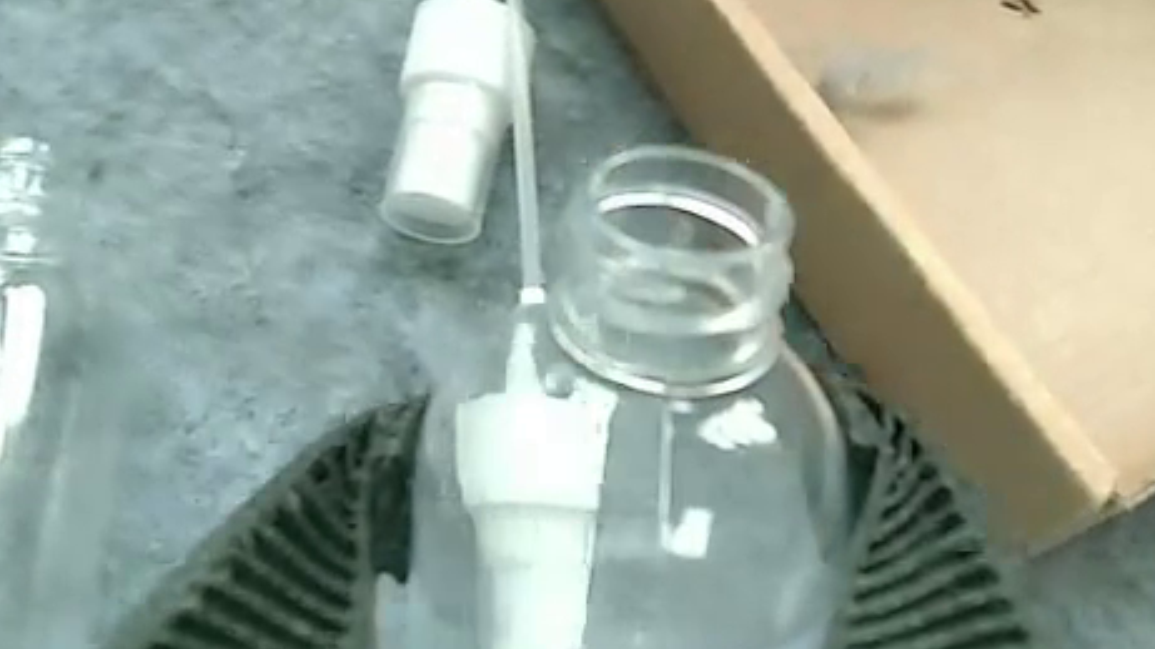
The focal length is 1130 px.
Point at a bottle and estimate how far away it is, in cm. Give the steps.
Pixel: (632, 514)
Edges: (418, 468), (848, 493)
Apparent size = √((848 - 418)² + (493 - 468)²) = 431 px
True size ≈ 4.1 cm
Distance = focal length × true size / apparent size = 1130 × 4.1 / 431 = 10.7 cm
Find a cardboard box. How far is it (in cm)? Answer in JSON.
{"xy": [1101, 264], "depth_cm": 20.2}
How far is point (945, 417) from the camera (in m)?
0.171
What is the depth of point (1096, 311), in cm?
19.8
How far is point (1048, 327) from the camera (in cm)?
19.6
